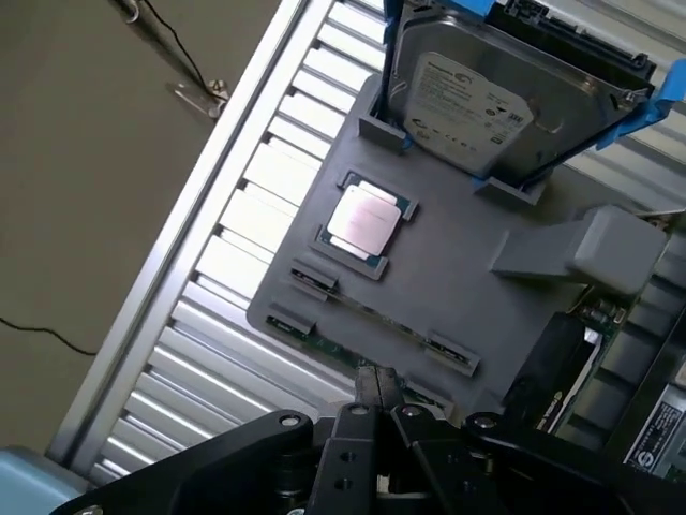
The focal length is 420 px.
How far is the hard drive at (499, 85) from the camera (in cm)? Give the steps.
Physical span ≈ 10.2 cm
Edges: (392, 34), (600, 134)
Span in pixels = sqrt((600 - 392)^2 + (134 - 34)^2) = 231 px
Depth = focal length * physical span / span in pixels = 420 * 10.2 / 231 = 18.5 cm
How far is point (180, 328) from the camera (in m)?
0.328
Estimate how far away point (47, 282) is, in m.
1.230
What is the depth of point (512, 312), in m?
0.302
